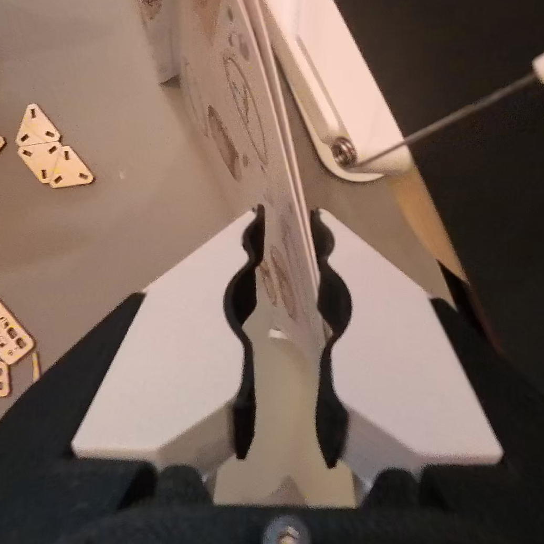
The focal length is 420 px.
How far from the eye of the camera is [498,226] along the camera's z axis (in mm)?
119

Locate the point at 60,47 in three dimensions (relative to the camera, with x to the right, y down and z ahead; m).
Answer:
(-0.140, -0.151, 0.280)

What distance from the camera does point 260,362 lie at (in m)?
0.300

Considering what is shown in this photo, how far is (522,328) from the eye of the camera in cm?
13.0

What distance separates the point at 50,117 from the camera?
0.286 metres

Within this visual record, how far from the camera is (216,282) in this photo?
9.9cm

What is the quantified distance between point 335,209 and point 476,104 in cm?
19.4

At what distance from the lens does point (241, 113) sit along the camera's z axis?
0.163 metres

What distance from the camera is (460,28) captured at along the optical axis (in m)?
0.100

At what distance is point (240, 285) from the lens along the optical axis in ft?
0.330

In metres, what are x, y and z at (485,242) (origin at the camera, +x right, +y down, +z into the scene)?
(0.066, -0.010, 0.126)

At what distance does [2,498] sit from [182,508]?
26mm

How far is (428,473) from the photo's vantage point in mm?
63

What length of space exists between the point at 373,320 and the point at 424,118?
7.2 cm

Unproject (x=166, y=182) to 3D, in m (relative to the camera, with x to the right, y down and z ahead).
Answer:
(-0.070, -0.062, 0.288)
